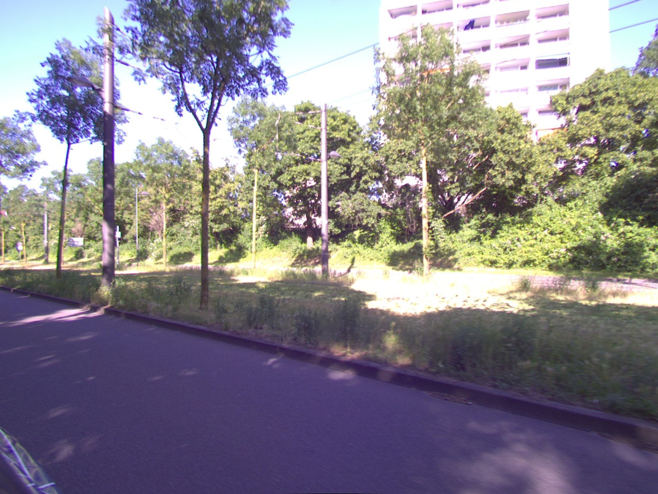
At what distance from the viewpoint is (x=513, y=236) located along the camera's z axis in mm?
24153

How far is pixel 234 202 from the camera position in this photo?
46618 mm

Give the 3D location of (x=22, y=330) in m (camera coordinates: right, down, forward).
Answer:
(-5.91, 1.57, 8.07)

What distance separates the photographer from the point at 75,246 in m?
64.7

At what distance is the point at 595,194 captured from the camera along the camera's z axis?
24908 millimetres

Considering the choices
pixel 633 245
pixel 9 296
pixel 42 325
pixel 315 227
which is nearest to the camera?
pixel 42 325

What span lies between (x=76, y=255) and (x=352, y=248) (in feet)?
172

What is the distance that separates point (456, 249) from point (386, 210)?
30.5 ft

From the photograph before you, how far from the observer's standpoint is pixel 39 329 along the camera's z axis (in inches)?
323

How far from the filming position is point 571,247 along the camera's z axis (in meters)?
21.2

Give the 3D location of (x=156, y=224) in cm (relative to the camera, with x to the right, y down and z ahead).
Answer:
(-2190, -271, 5253)

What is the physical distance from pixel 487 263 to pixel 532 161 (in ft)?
24.8

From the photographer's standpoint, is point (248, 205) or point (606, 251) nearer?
point (606, 251)

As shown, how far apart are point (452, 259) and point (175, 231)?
35.3 m

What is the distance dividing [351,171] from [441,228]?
9630 mm

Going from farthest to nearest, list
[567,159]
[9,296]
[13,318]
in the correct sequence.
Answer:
[567,159], [9,296], [13,318]

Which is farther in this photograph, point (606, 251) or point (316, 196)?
point (316, 196)

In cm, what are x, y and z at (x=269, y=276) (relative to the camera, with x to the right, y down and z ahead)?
(-286, 142, 2005)

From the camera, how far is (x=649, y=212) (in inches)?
867

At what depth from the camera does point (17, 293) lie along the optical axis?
50.1 feet

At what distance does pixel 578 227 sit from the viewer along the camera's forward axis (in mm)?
22973

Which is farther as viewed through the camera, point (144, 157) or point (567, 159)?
point (567, 159)

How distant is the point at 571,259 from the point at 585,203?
6515 millimetres
